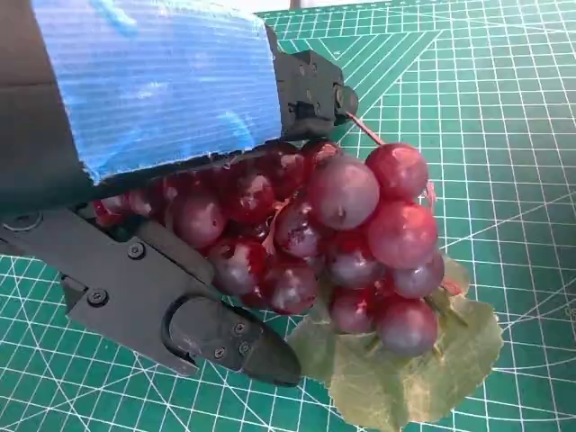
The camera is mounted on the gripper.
Q1. How far does the camera sit from pixel column 424, row 13, in millimetres?
A1. 229

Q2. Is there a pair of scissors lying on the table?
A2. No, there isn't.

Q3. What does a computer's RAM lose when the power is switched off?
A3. The data stored in it

Q4. Check: the grapes near column 351, row 243 nearer than 70 mm to camera?
A4. nope

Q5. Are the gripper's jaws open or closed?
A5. The gripper is open, with its jaws apart around the fruit.

Q6. How far does pixel column 402, row 319 lie from the point of view of this shot, in millimetres?
A6. 99

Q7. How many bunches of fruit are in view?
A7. Just one

